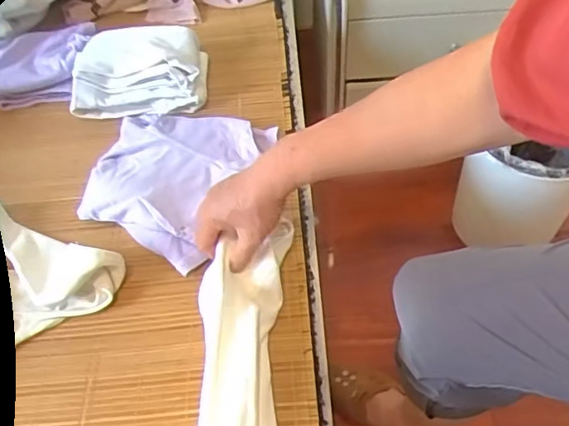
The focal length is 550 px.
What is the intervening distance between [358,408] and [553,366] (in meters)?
0.455

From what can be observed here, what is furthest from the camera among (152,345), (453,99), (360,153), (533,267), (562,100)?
(152,345)

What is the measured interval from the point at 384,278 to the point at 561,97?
809 millimetres

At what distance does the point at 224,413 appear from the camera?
49.2 centimetres

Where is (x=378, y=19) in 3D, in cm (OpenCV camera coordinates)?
(17.1, -35.4, 101.1)

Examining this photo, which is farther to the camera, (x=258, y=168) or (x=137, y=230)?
(x=137, y=230)

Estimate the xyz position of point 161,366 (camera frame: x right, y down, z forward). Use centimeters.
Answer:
(-12.3, 15.4, 55.4)

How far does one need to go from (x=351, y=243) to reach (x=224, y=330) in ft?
2.159

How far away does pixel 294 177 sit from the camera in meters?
0.475

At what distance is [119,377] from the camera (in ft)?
1.808

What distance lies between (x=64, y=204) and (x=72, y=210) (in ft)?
0.058

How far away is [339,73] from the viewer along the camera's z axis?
3.553 ft

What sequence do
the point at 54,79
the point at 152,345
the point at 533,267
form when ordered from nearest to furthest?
1. the point at 533,267
2. the point at 152,345
3. the point at 54,79

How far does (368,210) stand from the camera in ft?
3.780

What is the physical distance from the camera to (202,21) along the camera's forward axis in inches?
38.30

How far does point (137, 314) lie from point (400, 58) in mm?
745

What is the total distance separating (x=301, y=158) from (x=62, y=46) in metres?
0.571

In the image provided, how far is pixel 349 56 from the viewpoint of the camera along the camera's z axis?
1.061 m

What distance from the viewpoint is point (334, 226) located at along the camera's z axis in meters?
1.154

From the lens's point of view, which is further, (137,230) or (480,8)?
(480,8)

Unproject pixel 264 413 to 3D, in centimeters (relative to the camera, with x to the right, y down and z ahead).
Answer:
(-1.8, 18.2, 50.3)

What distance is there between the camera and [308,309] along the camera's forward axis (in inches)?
22.82

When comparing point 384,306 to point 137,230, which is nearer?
point 137,230
